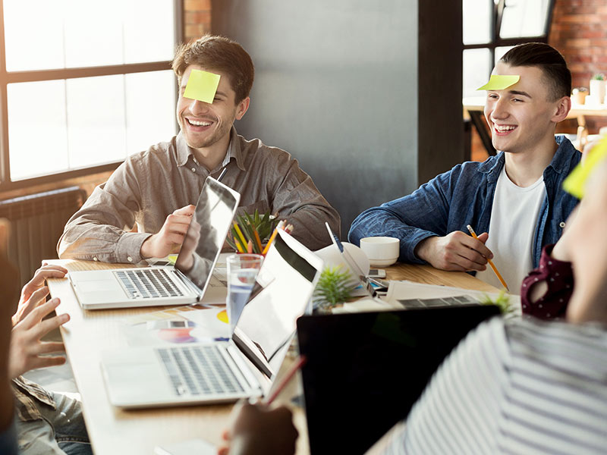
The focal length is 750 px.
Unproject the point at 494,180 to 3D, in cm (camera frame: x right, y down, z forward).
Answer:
(60, -15, 233)

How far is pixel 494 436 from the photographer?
0.63 meters

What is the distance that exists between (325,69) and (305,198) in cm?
184

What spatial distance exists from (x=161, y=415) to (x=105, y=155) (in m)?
3.19

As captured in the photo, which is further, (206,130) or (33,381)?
(33,381)

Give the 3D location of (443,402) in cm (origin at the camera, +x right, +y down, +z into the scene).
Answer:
(13, 16, 70)

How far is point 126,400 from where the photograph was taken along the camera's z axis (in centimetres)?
120

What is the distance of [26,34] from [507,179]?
2459 mm

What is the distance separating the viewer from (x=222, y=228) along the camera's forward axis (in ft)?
5.94

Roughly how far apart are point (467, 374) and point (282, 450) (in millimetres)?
282

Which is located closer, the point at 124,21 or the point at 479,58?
the point at 124,21

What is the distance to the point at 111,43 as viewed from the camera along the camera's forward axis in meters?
4.08

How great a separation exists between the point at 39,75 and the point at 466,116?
3873mm

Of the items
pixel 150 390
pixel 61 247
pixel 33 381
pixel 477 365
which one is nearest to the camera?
pixel 477 365

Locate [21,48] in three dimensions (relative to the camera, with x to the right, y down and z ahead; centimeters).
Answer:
(-135, -86, 358)

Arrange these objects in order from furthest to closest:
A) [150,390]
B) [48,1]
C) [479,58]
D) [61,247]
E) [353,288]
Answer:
[479,58], [48,1], [61,247], [353,288], [150,390]

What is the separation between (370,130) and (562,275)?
266 centimetres

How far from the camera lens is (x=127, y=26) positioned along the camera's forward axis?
13.7 feet

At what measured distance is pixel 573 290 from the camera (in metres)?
1.40

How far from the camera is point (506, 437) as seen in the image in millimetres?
623

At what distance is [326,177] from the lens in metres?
4.23

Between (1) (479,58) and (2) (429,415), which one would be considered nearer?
(2) (429,415)

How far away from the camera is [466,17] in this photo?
6250 millimetres
